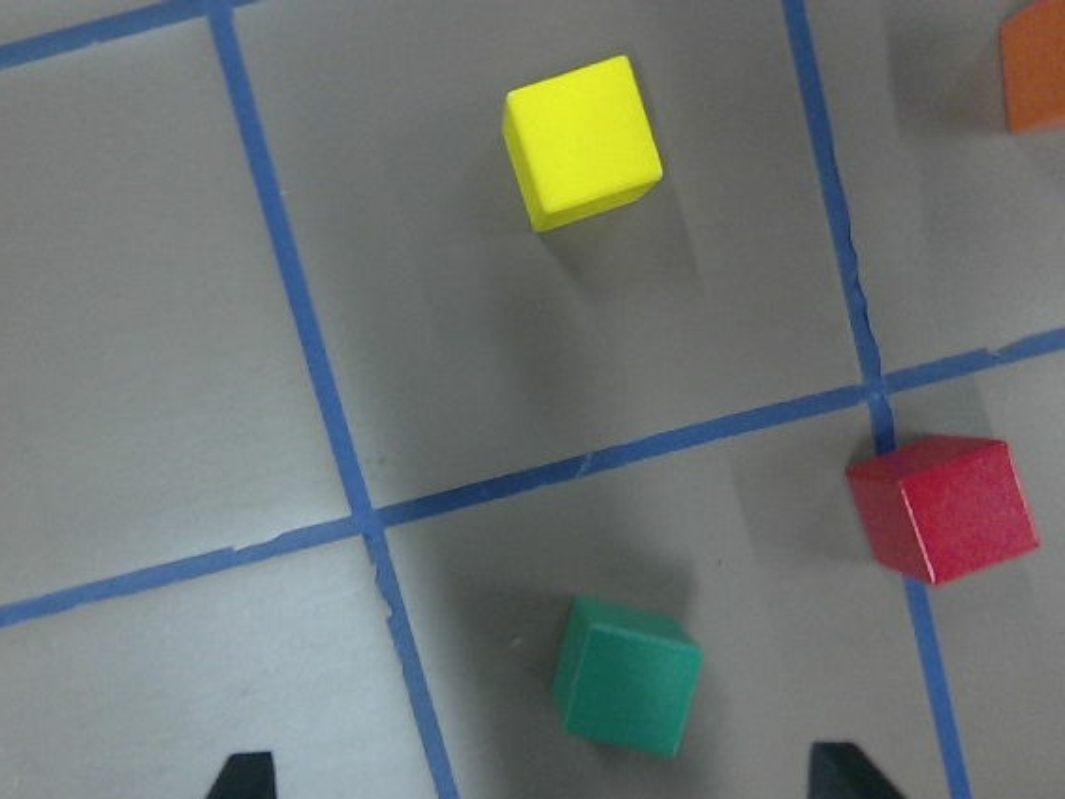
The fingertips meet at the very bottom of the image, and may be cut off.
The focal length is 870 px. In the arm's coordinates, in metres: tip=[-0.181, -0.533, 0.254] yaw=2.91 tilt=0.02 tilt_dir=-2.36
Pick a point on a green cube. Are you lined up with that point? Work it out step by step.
Green cube: at (627, 672)
Going straight down, the gripper lands at: (489, 531)
Error right in the image ≈ 0.055 m
Error up in the image ≈ -0.051 m
Image right, in the arm's axes = (cos(yaw), sin(yaw)) = (cos(2.91), sin(2.91)) = (-0.973, 0.230)
Image up, in the arm's axes = (-sin(yaw), cos(yaw)) = (-0.230, -0.973)
Move = error right · image right + error up · image up = 0.055 · (-0.973, 0.230) + (-0.051) · (-0.230, -0.973) = (-0.042, 0.062) m
Goal = tip + move = (-0.181, -0.533) + (-0.042, 0.062) = (-0.223, -0.471) m
Distance to move = √((-0.042)² + 0.062²) = 0.075 m
Lined up (within 0.02 m)? 0.075 ≥ 0.02, so no
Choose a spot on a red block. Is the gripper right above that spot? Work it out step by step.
Red block: at (941, 506)
Going straight down, the gripper lands at: (489, 531)
Error right in the image ≈ 0.185 m
Error up in the image ≈ 0.016 m
Image right, in the arm's axes = (cos(yaw), sin(yaw)) = (cos(2.91), sin(2.91)) = (-0.973, 0.230)
Image up, in the arm's axes = (-sin(yaw), cos(yaw)) = (-0.230, -0.973)
Move = error right · image right + error up · image up = 0.185 · (-0.973, 0.230) + 0.016 · (-0.230, -0.973) = (-0.184, 0.027) m
Goal = tip + move = (-0.181, -0.533) + (-0.184, 0.027) = (-0.365, -0.506) m
Distance to move = √((-0.184)² + 0.027²) = 0.186 m
Lined up (within 0.02 m)? 0.186 ≥ 0.02, so no
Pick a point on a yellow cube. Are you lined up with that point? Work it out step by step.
Yellow cube: at (578, 130)
Going straight down, the gripper lands at: (489, 531)
Error right in the image ≈ 0.035 m
Error up in the image ≈ 0.169 m
Image right, in the arm's axes = (cos(yaw), sin(yaw)) = (cos(2.91), sin(2.91)) = (-0.973, 0.230)
Image up, in the arm's axes = (-sin(yaw), cos(yaw)) = (-0.230, -0.973)
Move = error right · image right + error up · image up = 0.035 · (-0.973, 0.230) + 0.169 · (-0.230, -0.973) = (-0.073, -0.156) m
Goal = tip + move = (-0.181, -0.533) + (-0.073, -0.156) = (-0.254, -0.689) m
Distance to move = √((-0.073)² + (-0.156)²) = 0.172 m
Lined up (within 0.02 m)? 0.172 ≥ 0.02, so no
